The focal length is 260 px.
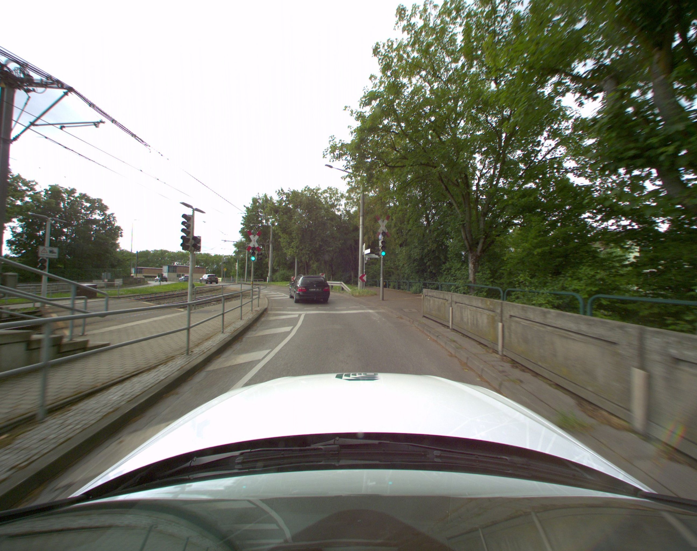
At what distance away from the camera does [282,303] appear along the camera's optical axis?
43.0 feet

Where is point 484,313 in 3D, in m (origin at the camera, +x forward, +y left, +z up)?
(4.80, -2.42, -0.71)

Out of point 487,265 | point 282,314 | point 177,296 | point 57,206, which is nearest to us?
point 282,314

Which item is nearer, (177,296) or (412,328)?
(412,328)

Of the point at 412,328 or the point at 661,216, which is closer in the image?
the point at 661,216

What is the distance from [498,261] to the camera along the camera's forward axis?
1283 cm

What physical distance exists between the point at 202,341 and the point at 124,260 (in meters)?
41.6

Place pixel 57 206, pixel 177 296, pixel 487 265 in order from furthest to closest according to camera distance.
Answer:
pixel 57 206, pixel 177 296, pixel 487 265

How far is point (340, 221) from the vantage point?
125 feet

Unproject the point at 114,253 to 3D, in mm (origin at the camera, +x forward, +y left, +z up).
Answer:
(33753, 30847, 2608)

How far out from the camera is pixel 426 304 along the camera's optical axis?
823cm

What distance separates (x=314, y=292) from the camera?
1272cm

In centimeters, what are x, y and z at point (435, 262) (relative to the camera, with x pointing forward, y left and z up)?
(1654, -519, 70)

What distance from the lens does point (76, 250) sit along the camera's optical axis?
87.3 feet

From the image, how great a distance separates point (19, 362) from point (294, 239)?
2537cm

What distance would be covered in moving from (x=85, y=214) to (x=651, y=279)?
43.6 metres

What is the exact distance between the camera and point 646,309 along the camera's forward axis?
549 cm

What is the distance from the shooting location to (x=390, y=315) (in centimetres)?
952

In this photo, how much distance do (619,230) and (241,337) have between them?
1187cm

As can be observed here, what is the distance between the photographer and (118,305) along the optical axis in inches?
474

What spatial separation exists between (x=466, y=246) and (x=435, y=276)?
7.03 metres

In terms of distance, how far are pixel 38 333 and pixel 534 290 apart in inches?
406

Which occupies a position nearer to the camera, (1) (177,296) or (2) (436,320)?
(2) (436,320)
